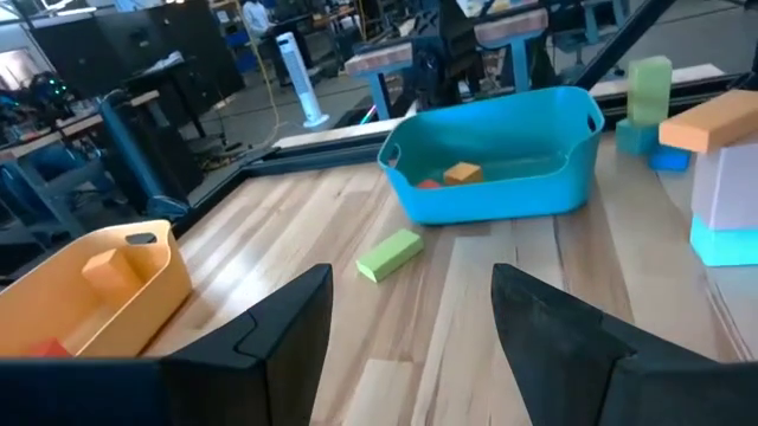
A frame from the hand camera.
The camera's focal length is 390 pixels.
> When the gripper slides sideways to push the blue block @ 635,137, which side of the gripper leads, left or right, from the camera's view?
Right
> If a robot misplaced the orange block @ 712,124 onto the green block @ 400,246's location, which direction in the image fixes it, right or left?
Right
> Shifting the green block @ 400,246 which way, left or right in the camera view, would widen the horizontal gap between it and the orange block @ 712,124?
Left
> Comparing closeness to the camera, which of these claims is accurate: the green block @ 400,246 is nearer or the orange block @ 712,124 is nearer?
The orange block is nearer
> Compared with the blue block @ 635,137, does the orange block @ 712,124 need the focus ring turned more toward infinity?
No
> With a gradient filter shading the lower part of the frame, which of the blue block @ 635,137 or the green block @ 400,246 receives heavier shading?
The green block
